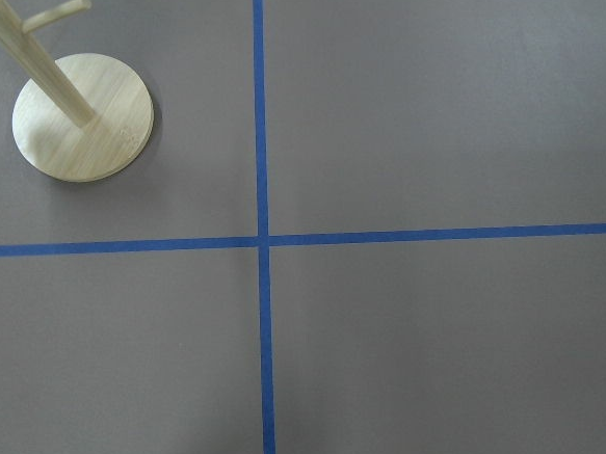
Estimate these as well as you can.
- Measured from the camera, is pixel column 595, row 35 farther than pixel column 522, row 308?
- Yes.
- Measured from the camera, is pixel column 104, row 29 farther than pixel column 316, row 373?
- Yes.
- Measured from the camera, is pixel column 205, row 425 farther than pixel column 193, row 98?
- No.
